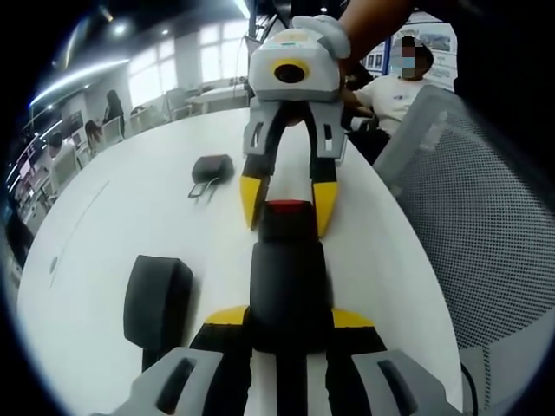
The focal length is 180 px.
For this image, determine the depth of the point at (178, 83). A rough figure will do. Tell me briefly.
271 centimetres from the camera.

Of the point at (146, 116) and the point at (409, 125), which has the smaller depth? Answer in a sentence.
The closer one is the point at (409, 125).

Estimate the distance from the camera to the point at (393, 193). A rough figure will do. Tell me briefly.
Roughly 25 centimetres from the viewpoint.

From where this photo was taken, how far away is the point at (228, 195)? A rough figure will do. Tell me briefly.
Roughly 22 centimetres.

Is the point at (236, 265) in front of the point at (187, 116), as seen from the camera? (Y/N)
Y

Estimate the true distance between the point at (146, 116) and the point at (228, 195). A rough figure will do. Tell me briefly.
~431 centimetres

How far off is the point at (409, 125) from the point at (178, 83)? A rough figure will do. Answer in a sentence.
That's roughly 469 centimetres.

